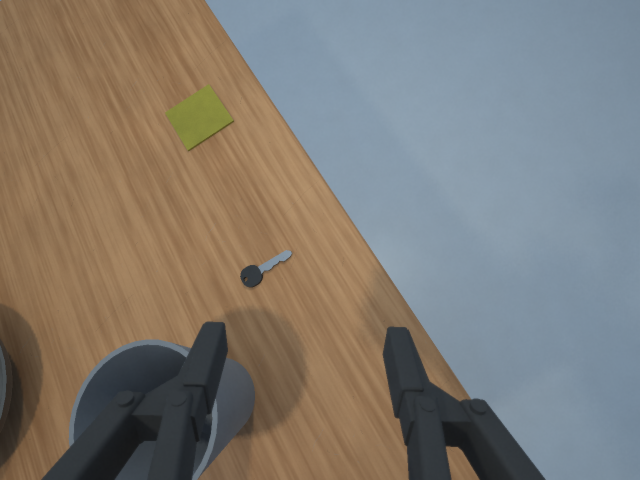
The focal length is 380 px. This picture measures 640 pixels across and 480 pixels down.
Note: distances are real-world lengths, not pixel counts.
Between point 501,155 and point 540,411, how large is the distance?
2.474 ft

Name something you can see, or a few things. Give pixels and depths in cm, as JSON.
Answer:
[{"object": "key", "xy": [258, 271], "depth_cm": 33.2}, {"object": "cup", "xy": [148, 374], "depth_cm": 26.4}, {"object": "tile", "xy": [199, 117], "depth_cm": 38.6}]

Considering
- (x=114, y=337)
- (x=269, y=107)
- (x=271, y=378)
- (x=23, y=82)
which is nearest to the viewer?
(x=271, y=378)

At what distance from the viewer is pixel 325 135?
1323 mm

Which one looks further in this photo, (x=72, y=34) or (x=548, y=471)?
(x=548, y=471)

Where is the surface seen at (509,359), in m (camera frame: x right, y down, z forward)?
(0.526, 0.332, 1.051)

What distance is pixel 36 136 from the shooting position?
414 mm

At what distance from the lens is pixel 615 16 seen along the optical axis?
4.205 ft

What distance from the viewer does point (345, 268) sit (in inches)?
12.78

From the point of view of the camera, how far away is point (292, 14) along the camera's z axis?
1487 millimetres

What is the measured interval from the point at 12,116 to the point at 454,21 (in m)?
1.417

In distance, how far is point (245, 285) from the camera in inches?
12.99

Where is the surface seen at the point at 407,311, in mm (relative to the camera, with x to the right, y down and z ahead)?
(71, 58, 308)

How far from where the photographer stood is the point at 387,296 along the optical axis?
1.028ft

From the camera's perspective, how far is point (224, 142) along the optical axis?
0.376m

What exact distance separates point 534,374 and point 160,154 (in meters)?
1.088

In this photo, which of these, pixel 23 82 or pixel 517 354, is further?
pixel 517 354

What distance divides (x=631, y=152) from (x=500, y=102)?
0.411 metres
